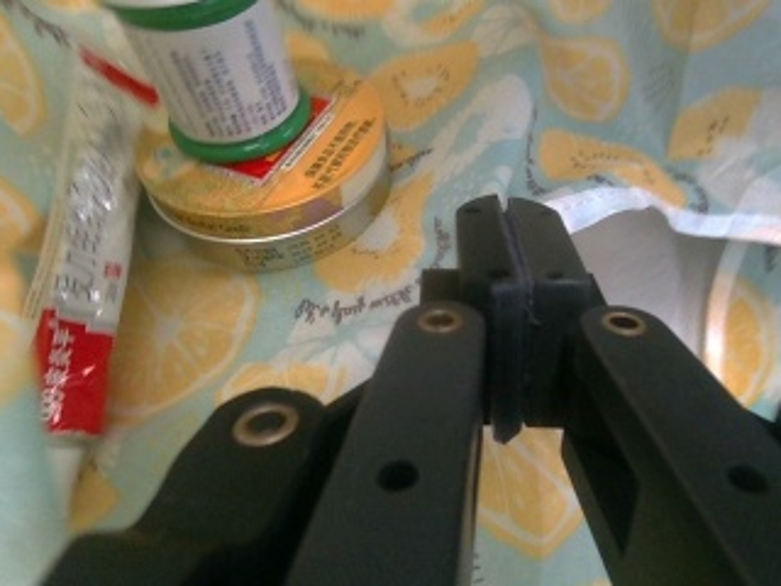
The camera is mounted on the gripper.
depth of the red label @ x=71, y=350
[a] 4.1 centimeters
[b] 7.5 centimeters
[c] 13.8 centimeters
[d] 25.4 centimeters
c

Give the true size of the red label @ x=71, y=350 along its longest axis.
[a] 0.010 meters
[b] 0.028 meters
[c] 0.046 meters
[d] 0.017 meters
b

